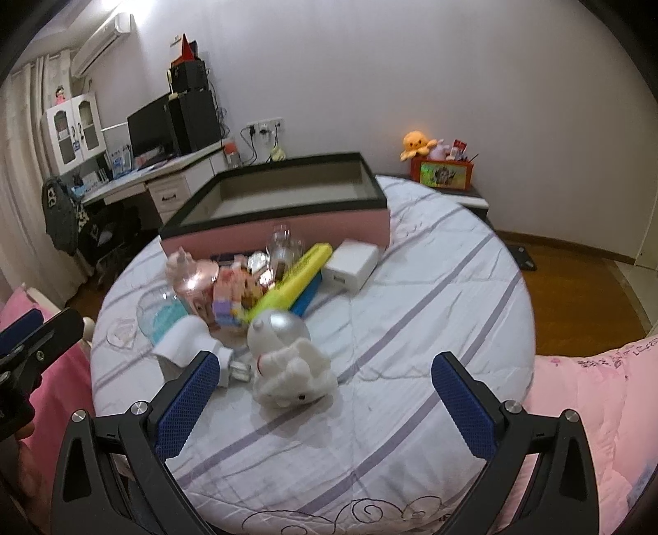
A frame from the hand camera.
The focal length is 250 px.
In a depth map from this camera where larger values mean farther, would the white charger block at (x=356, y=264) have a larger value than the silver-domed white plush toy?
yes
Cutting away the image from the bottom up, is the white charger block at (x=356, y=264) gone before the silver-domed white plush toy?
no
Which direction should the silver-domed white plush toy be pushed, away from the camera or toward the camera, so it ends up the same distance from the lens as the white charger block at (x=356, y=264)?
away from the camera
